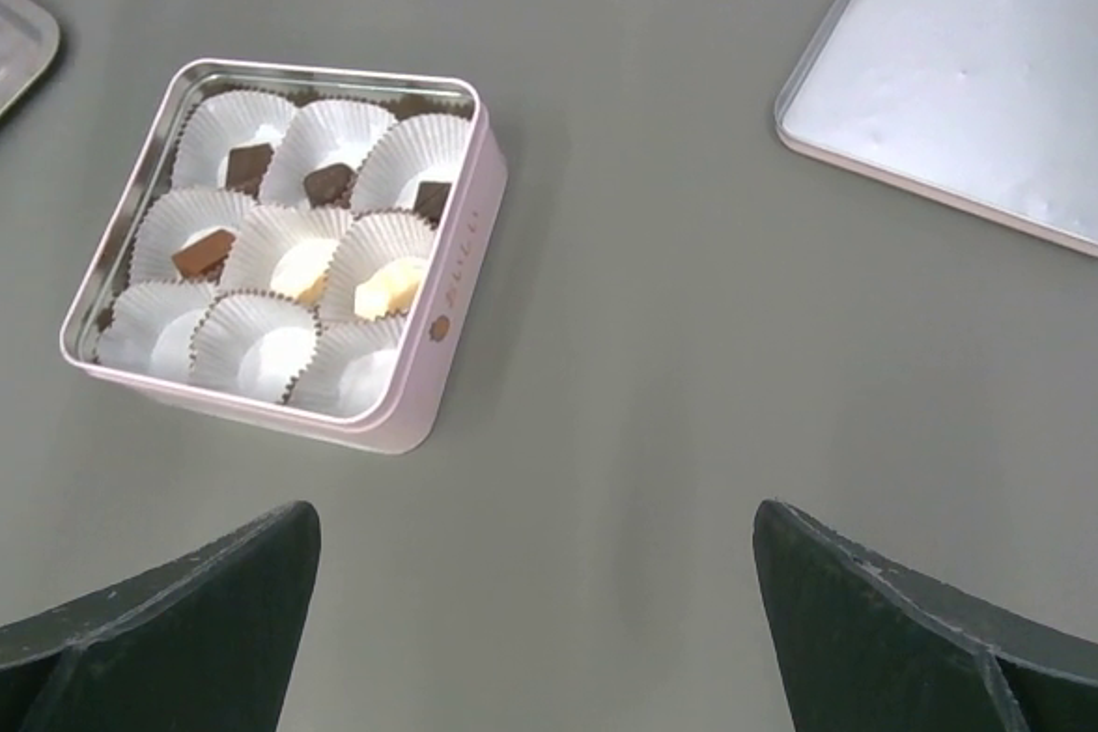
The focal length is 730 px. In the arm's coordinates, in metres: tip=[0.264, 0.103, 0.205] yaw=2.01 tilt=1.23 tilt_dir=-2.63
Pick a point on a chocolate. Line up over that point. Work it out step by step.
Chocolate: at (202, 256)
Spot straight below the gripper: (622, 605)
Error right in the picture: about -0.215 m
Error up in the picture: about 0.179 m
Picture right, in the arm's axes = (cos(yaw), sin(yaw)) = (cos(2.01), sin(2.01)) = (-0.425, 0.905)
Picture up, in the arm's axes = (-sin(yaw), cos(yaw)) = (-0.905, -0.425)
Move = error right * picture right + error up * picture up = -0.215 * (-0.425, 0.905) + 0.179 * (-0.905, -0.425) = (-0.071, -0.271) m
Goal = tip + move = (0.264, 0.103) + (-0.071, -0.271) = (0.193, -0.168) m
Distance to move = sqrt((-0.071)^2 + (-0.271)^2) = 0.280 m
Lined up before moving (within 0.02 m)? 0.280 >= 0.02, so no
